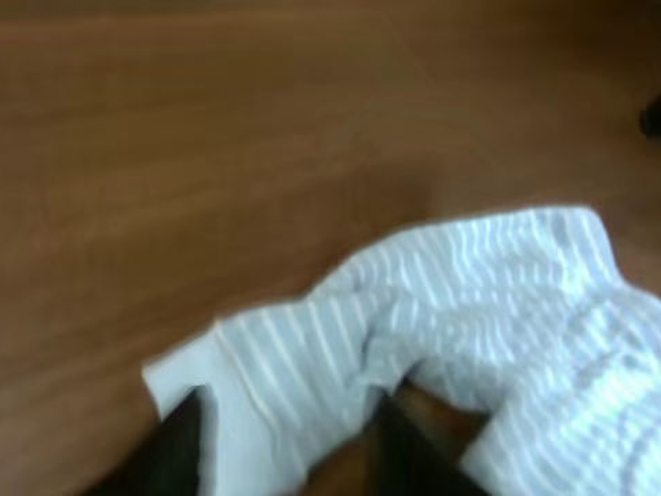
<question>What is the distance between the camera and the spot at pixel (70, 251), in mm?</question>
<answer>about 197 mm</answer>
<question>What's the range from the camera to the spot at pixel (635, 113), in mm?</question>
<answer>about 437 mm</answer>
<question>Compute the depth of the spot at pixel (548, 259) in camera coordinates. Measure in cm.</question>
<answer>about 29.0 cm</answer>
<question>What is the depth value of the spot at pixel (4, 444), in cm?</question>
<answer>about 15.0 cm</answer>
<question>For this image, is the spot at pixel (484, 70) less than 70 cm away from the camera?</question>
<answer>yep</answer>
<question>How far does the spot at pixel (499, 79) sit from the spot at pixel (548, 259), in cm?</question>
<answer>about 19.1 cm</answer>
